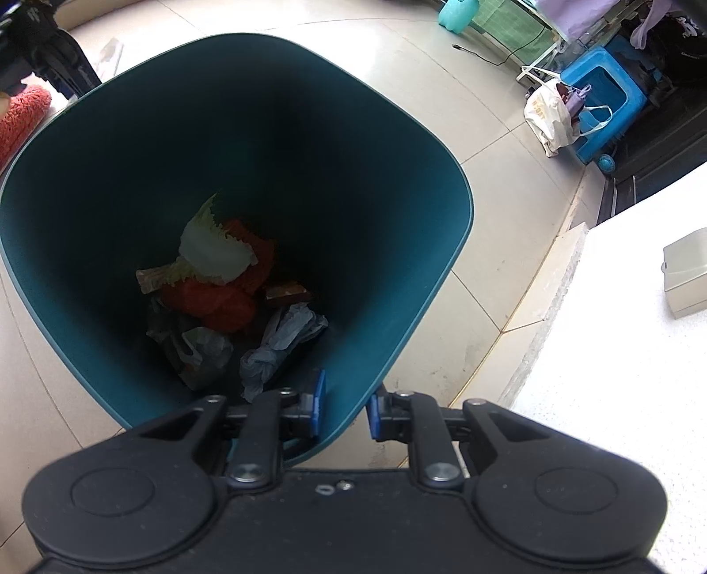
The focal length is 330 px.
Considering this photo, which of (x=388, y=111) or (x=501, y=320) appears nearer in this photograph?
(x=388, y=111)

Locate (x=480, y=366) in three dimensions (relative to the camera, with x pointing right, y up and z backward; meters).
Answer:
(0.219, -0.104, -0.488)

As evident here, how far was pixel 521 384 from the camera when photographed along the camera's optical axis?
0.388 metres

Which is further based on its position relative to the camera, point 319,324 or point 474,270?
point 474,270

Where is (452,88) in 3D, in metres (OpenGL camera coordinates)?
(0.306, 0.601, -0.746)

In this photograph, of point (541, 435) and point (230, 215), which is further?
point (230, 215)

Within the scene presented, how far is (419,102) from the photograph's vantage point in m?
0.662

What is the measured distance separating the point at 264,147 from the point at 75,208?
17.1cm

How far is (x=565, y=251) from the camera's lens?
0.571 m

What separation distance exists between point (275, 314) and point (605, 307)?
445 millimetres

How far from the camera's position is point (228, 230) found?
34.2cm

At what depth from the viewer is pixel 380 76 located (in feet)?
2.137

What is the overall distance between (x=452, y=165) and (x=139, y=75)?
0.668 ft

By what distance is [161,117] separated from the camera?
0.600 feet

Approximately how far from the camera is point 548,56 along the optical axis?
832mm

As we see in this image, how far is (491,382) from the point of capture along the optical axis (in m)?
0.427

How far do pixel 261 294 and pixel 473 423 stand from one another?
1.061 feet

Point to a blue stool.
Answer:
[614, 93]
